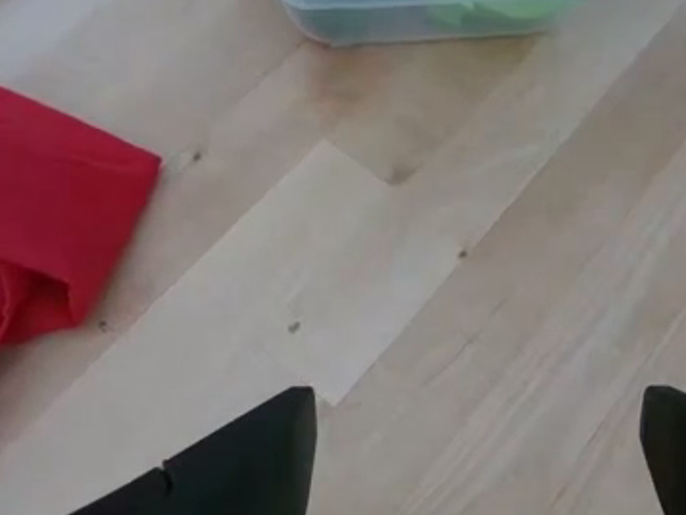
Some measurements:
Looking at the image, is the container seen at (398, 8) to the left or to the right of the gripper's fingertips?
a. left
b. right
a. left
Will the fingertips stop short of the container seen at (398, 8) if the gripper is pushed forward 6 in?
a. Yes
b. No
a. Yes
